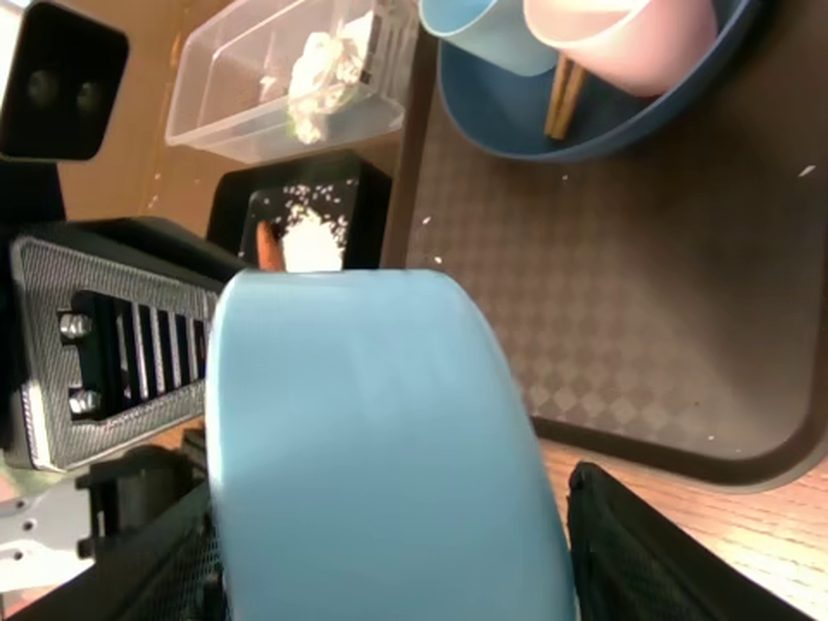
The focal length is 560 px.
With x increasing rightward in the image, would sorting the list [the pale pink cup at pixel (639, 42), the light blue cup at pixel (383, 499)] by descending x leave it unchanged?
yes
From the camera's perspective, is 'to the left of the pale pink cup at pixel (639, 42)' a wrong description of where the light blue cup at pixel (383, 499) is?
no
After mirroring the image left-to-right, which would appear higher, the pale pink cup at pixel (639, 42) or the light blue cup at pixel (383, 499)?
the pale pink cup
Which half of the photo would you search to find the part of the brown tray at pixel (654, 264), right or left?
right
